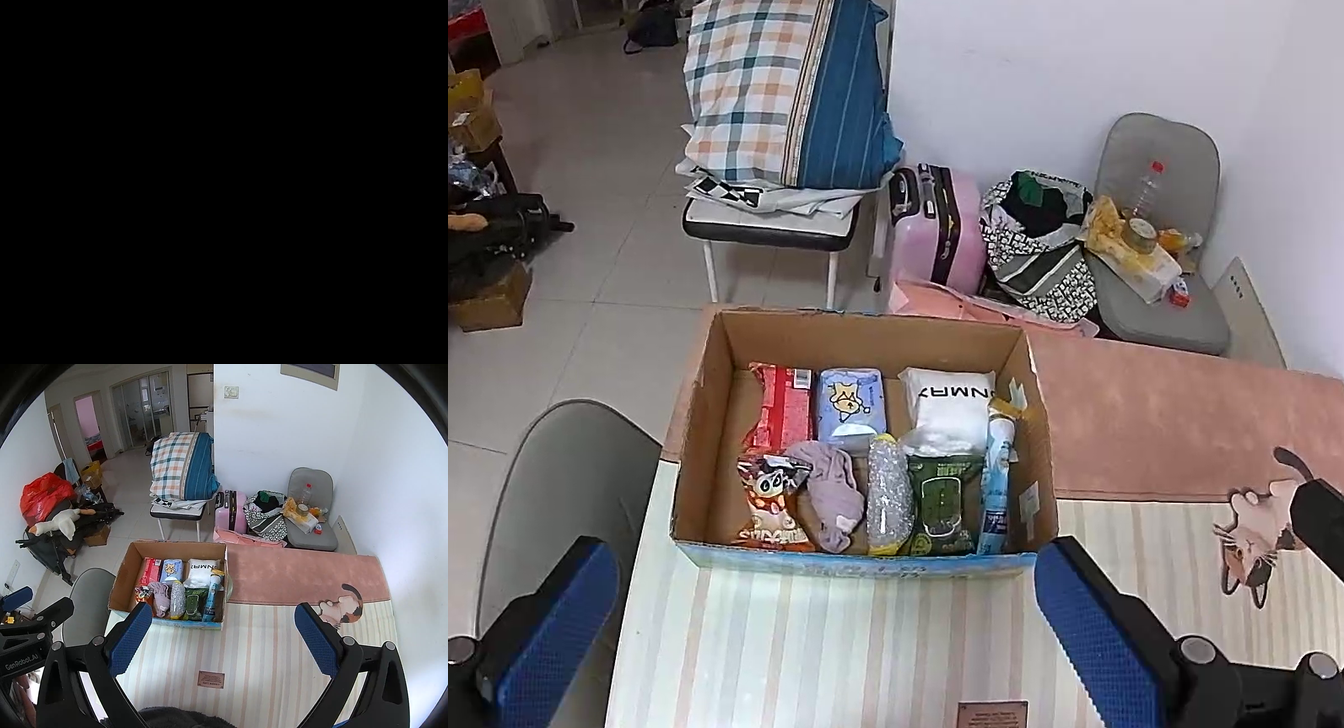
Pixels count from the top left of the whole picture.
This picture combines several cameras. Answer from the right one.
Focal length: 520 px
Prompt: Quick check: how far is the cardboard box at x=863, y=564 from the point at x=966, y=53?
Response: Somewhere around 1165 mm.

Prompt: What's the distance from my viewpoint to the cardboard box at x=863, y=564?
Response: Somewhere near 417 mm.

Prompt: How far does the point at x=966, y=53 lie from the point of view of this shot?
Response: 1094 mm or so.

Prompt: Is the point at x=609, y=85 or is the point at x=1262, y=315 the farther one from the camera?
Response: Probably the point at x=609, y=85.

